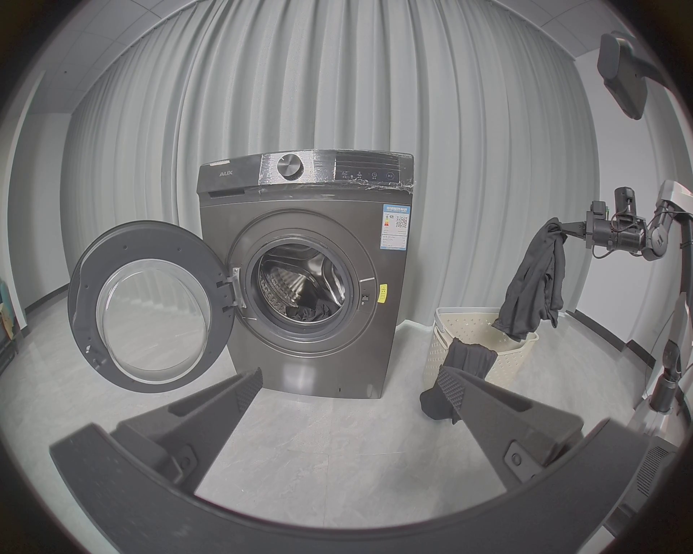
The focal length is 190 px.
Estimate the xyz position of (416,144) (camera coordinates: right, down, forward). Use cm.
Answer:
(36.2, -67.9, 80.3)

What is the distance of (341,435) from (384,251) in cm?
63.3

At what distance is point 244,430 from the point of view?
1.624ft

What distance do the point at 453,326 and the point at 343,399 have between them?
55.2cm

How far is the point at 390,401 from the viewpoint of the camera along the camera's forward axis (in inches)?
26.15

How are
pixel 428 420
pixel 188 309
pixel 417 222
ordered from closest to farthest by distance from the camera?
pixel 188 309 → pixel 428 420 → pixel 417 222

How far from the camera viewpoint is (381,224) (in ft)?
1.458

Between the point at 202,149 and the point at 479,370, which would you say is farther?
the point at 202,149

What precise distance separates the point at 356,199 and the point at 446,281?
3.123ft

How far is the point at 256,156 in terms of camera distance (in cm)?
40.3

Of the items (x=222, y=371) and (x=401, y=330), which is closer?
(x=222, y=371)

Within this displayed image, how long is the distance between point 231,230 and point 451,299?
4.064 ft

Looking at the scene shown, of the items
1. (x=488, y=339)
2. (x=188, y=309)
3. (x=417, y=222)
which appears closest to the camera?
(x=188, y=309)

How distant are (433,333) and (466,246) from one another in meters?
0.637

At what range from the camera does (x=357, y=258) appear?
48.4cm

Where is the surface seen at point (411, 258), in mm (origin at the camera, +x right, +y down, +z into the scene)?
(375, -101, 1044)

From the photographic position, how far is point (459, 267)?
3.450 ft

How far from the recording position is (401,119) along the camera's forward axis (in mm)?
797

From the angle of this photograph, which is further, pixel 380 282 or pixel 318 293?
pixel 318 293

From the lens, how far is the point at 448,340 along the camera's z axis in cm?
54.2

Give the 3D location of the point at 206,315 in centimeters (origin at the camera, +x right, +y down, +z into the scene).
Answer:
(-38.8, 10.9, 44.0)

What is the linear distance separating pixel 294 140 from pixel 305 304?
0.837 meters

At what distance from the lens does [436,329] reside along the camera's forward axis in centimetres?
64.8
